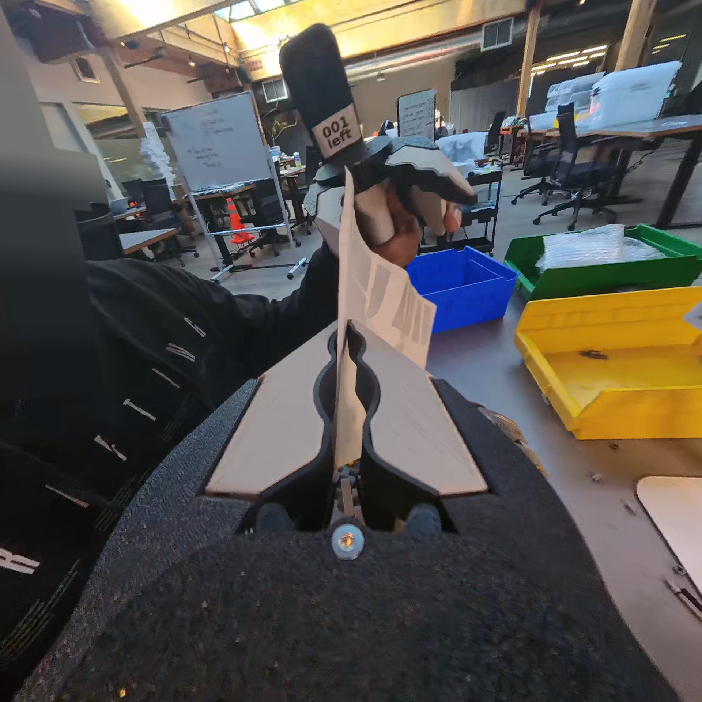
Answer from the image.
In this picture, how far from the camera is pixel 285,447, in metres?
Approx. 0.073 metres.
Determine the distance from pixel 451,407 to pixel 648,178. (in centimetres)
Approx. 559.8 centimetres.
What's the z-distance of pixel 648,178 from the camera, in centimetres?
Approx. 368.9 centimetres.
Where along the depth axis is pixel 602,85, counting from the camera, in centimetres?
Approx. 291.7 centimetres.
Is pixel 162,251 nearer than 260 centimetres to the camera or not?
Nope.
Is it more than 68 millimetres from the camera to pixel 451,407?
Yep.
